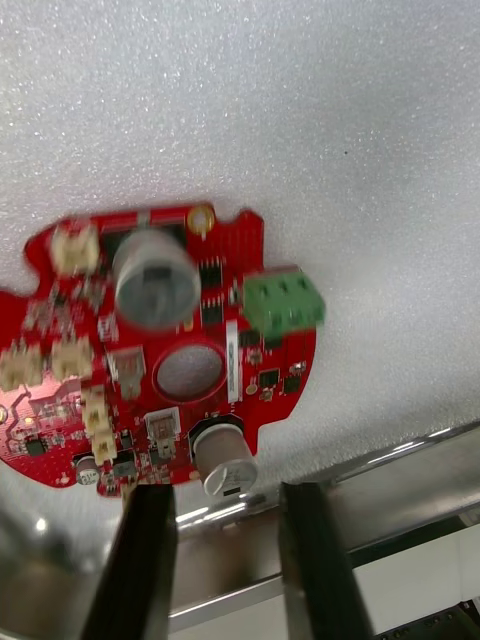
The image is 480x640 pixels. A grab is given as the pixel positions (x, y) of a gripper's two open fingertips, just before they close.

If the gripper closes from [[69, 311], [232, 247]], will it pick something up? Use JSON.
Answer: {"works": true}

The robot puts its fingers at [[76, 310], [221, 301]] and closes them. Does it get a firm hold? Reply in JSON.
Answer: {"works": true}

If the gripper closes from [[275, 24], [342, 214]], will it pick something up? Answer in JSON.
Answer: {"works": false, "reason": "misses"}

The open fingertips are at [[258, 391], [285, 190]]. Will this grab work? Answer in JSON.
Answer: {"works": true}

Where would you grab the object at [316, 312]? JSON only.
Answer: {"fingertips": [[274, 236], [280, 355]]}

